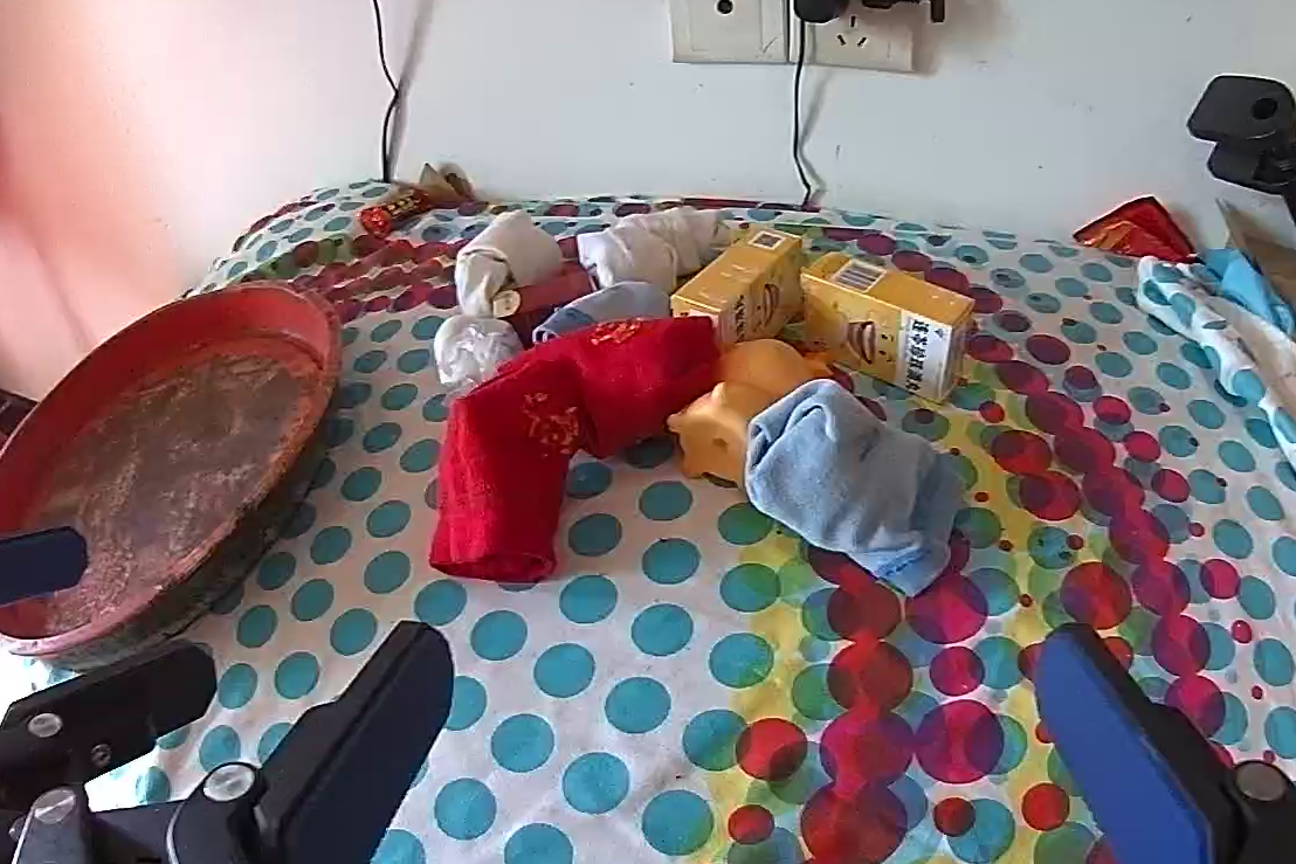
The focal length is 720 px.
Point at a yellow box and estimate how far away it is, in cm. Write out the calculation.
Location: (886, 324)
Endpoints: (863, 371), (901, 272)
Apparent size = sqrt((901 - 863)**2 + (371 - 272)**2) = 106 px
True size ~ 5.6 cm
Distance from the camera = focal length * true size / apparent size = 720 * 5.6 / 106 = 38.0 cm
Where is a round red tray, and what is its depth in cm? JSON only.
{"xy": [177, 446], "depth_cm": 36.3}
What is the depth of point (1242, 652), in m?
0.23
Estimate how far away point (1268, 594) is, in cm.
25.0
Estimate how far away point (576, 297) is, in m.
0.41
